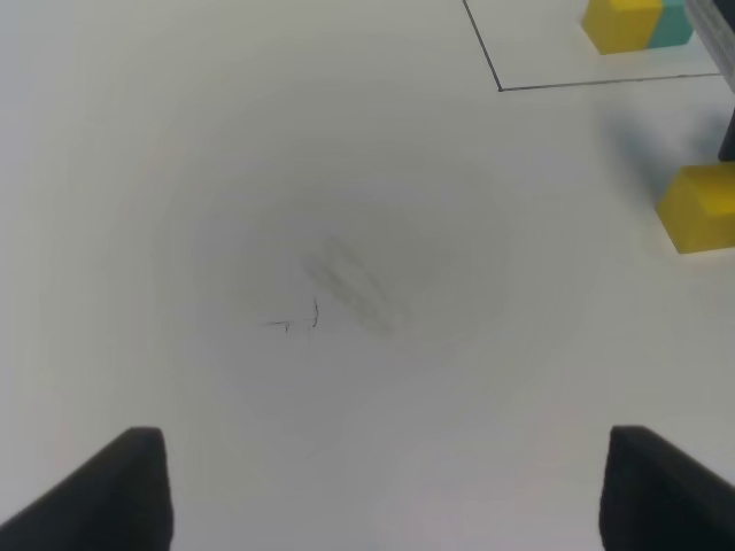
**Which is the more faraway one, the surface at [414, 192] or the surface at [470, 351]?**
surface at [414, 192]

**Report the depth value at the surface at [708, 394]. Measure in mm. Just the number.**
385

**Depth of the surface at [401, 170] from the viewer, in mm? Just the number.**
468

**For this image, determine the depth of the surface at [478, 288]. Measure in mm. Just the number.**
416

